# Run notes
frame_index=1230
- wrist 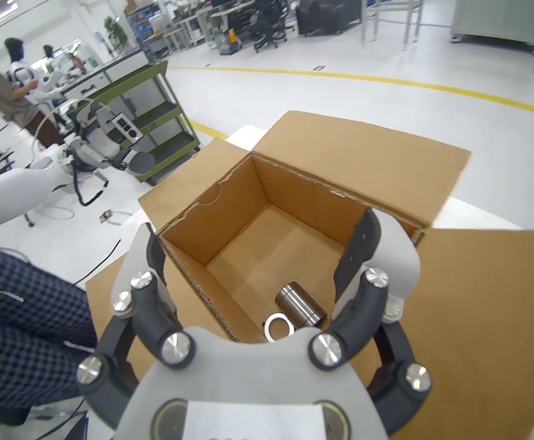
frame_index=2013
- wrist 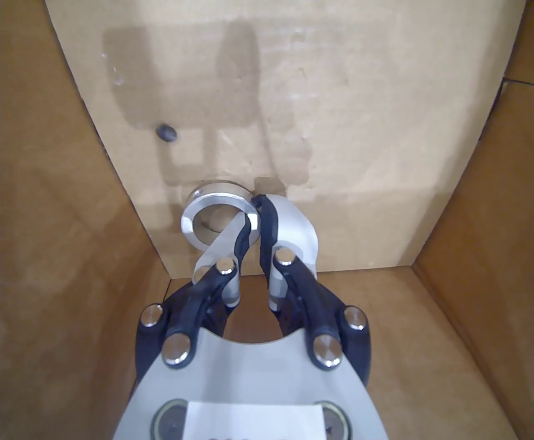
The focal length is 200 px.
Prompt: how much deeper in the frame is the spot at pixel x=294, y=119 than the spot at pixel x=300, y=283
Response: 0.023 metres

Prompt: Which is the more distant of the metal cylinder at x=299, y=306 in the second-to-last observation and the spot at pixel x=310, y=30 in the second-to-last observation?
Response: the spot at pixel x=310, y=30 in the second-to-last observation

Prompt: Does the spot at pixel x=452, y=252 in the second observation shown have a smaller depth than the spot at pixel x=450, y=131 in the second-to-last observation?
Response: yes

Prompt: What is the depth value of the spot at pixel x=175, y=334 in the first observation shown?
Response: 0.057 metres

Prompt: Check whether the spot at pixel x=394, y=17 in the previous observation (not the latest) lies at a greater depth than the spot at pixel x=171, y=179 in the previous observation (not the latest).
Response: yes

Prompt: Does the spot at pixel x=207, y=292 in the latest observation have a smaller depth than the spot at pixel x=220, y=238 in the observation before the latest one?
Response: yes

